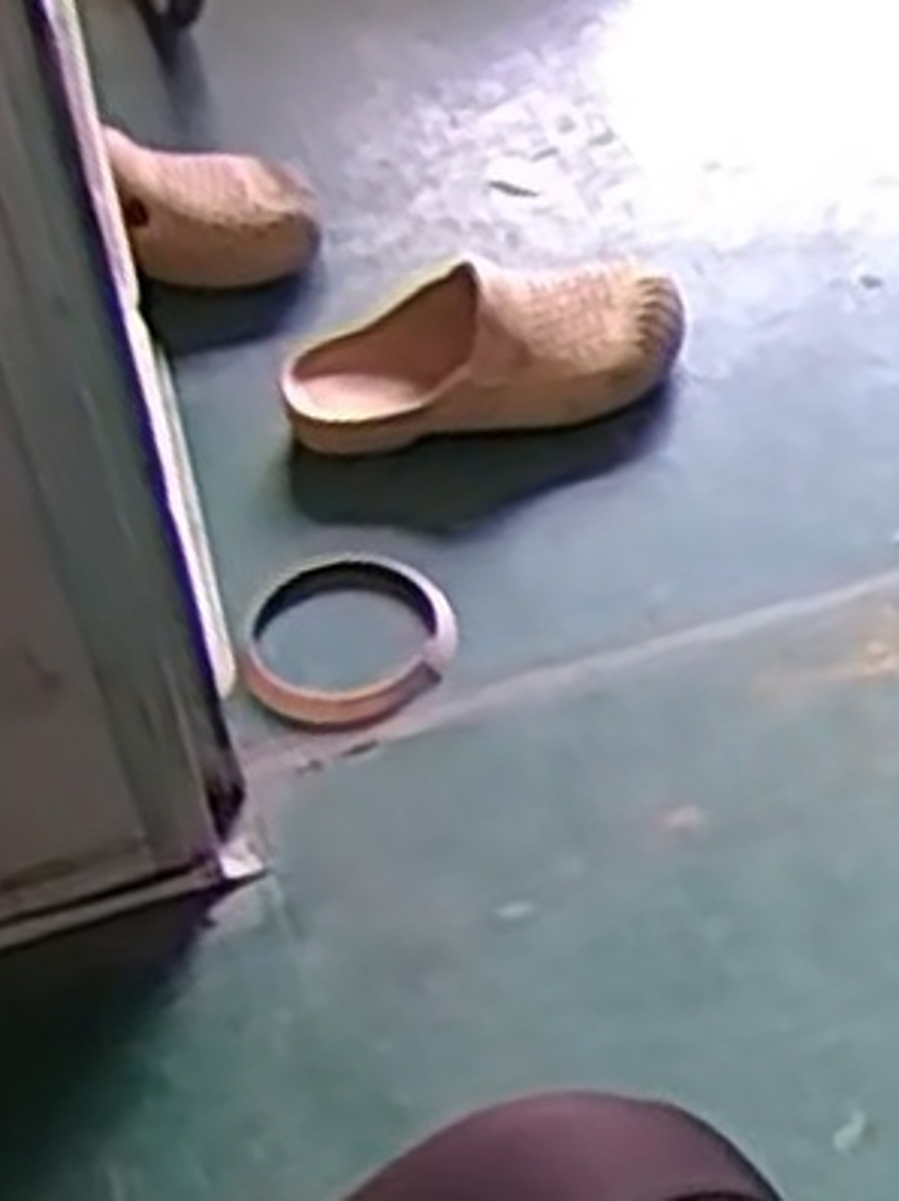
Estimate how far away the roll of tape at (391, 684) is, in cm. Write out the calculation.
Opposite edges: (236, 641), (459, 641)
Real size across the line of sight ≈ 11.0 cm
Size in pixels = 459 − 236 = 223 px
Focal length ≈ 2270 px
Depth = focal length × real size / size in pixels = 2270 × 11.0 / 223 = 112.0 cm
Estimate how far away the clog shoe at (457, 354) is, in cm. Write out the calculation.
Opposite edges: (280, 375), (686, 318)
Real size across the line of sight ≈ 21.0 cm
Size in pixels = √((686 − 280)² + (375 − 318)²) = 410 px
Depth = focal length × real size / size in pixels = 2270 × 21.0 / 410 = 116.3 cm
